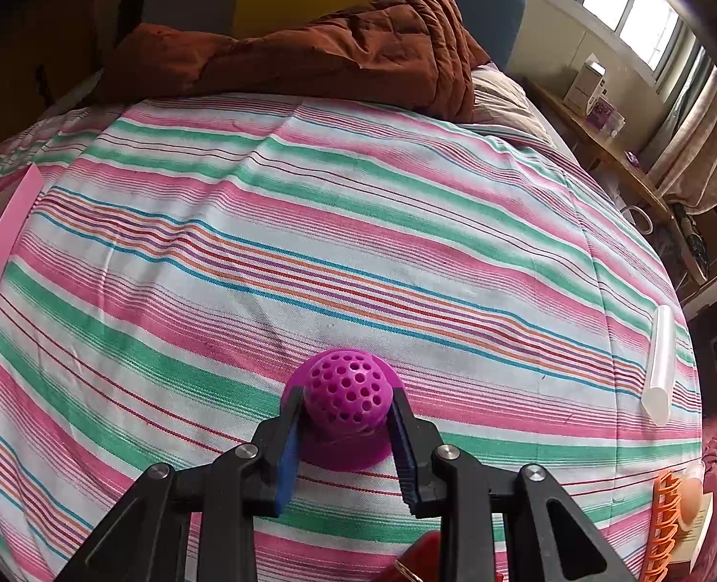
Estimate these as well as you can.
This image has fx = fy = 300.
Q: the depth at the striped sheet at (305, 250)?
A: 160mm
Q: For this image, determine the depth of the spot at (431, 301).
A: 159mm
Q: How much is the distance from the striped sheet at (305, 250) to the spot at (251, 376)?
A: 74mm
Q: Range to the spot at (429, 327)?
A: 150mm
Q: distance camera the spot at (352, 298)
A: 150mm
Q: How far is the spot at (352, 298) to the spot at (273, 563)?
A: 131mm
